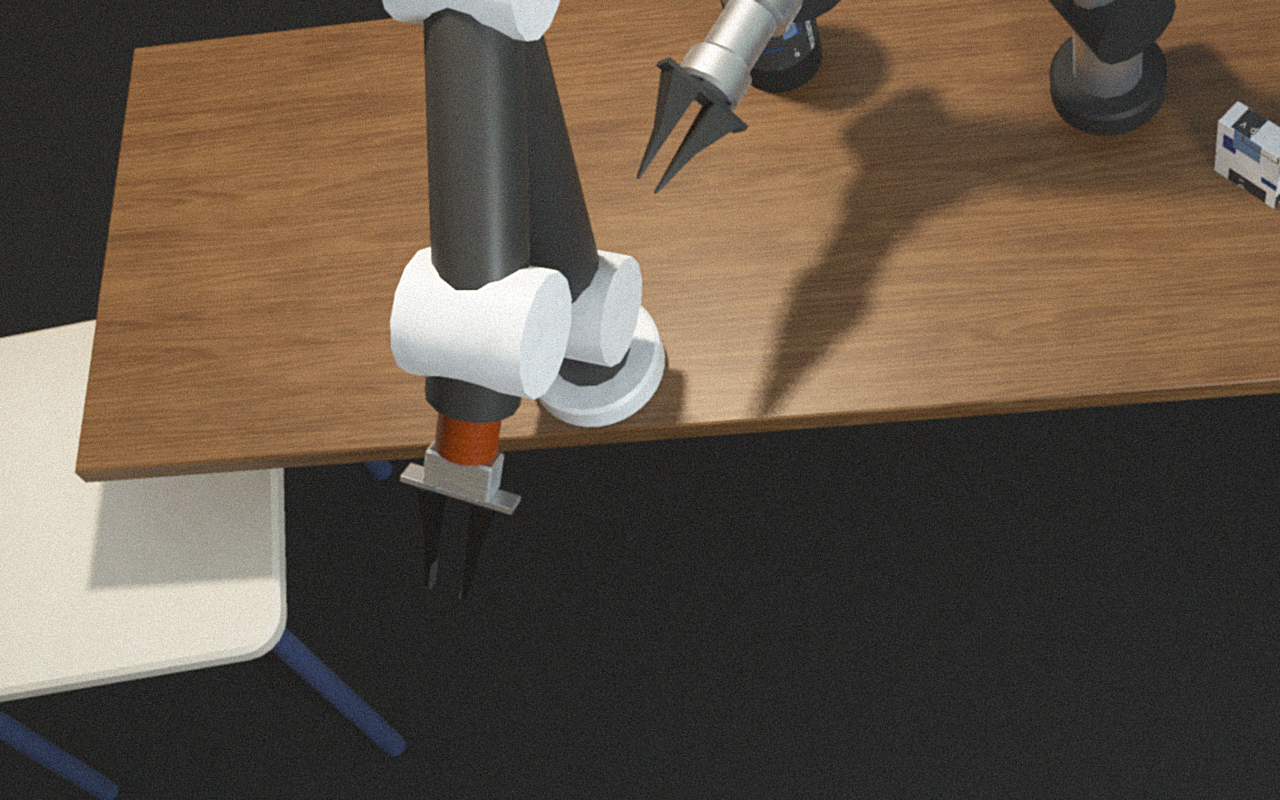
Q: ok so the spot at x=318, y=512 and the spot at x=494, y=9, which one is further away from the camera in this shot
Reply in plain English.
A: My answer is the spot at x=318, y=512.
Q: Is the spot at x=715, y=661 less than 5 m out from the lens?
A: yes
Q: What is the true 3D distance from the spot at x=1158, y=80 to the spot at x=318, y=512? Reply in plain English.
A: I get 1.27 m.
